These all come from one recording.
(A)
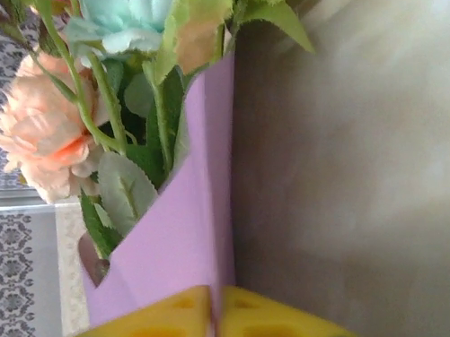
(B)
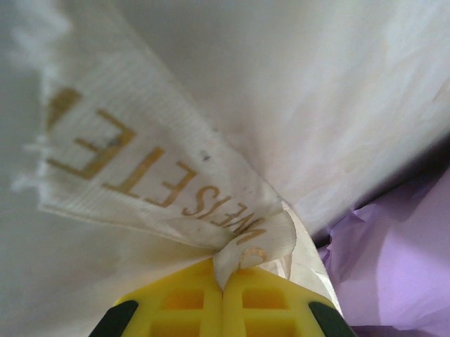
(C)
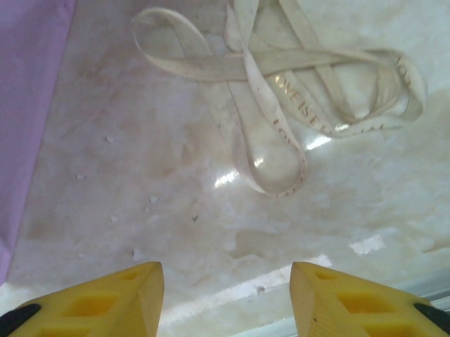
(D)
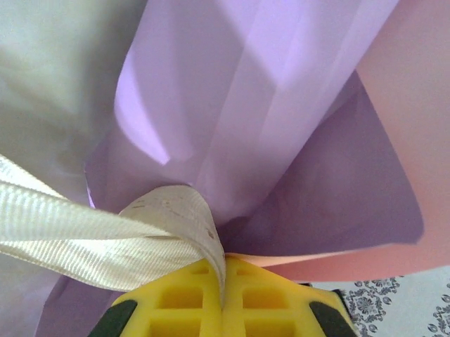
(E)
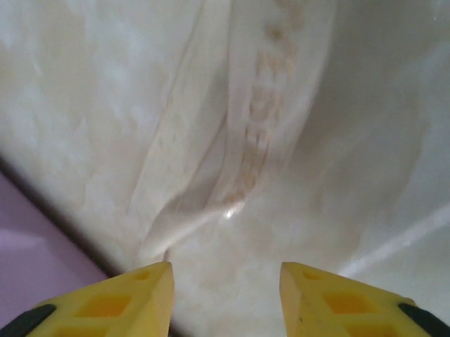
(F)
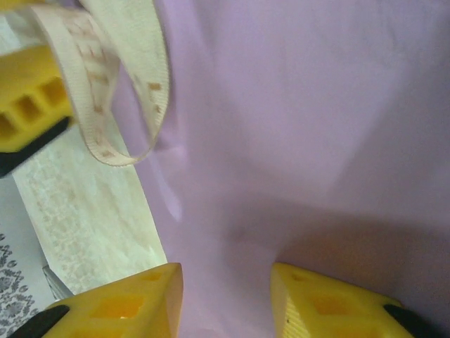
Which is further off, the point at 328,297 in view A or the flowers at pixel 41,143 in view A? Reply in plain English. Depth comparison of the point at 328,297 in view A and the flowers at pixel 41,143 in view A: the farther is the flowers at pixel 41,143 in view A.
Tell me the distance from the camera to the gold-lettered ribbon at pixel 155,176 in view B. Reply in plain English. In camera coordinates, the gold-lettered ribbon at pixel 155,176 in view B has a depth of 47mm.
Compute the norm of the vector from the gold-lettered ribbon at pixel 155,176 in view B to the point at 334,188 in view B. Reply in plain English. Going straight from the gold-lettered ribbon at pixel 155,176 in view B to the point at 334,188 in view B covers 78mm.
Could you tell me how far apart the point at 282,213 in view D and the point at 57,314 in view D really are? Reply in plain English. Going straight from the point at 282,213 in view D to the point at 57,314 in view D covers 106mm.
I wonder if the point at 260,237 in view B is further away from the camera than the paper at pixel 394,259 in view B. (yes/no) no
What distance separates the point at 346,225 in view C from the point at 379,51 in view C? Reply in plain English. From the point at 346,225 in view C to the point at 379,51 in view C it is 144mm.
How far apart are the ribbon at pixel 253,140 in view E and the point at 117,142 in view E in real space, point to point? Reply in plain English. From the ribbon at pixel 253,140 in view E to the point at 117,142 in view E it is 72mm.
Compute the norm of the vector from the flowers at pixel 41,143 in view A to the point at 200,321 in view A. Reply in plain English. Measured in 3D, the distance from the flowers at pixel 41,143 in view A to the point at 200,321 in view A is 137mm.
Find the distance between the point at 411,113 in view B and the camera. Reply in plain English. Measured from the camera, the point at 411,113 in view B is 86mm away.
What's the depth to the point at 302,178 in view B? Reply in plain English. Along the camera's viewing axis, the point at 302,178 in view B is 80mm out.
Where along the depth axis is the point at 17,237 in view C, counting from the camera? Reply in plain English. The point at 17,237 in view C lies at roughly 293mm from the camera.
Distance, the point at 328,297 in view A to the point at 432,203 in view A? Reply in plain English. From the point at 328,297 in view A to the point at 432,203 in view A it is 43mm.
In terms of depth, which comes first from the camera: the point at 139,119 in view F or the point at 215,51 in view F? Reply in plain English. Of the point at 139,119 in view F and the point at 215,51 in view F, nearest the camera position is the point at 215,51 in view F.
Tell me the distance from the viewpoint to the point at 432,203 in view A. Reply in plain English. Seen from the camera, the point at 432,203 in view A lies at a depth of 85mm.
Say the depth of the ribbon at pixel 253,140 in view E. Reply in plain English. Along the camera's viewing axis, the ribbon at pixel 253,140 in view E is 109mm out.
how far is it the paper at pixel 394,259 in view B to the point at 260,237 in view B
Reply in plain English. From the paper at pixel 394,259 in view B to the point at 260,237 in view B it is 84mm.
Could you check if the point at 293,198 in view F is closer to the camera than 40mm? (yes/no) no
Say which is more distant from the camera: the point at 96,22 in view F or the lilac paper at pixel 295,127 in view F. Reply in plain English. Ranking the point at 96,22 in view F and the lilac paper at pixel 295,127 in view F by depth, the farther comes out as the point at 96,22 in view F.
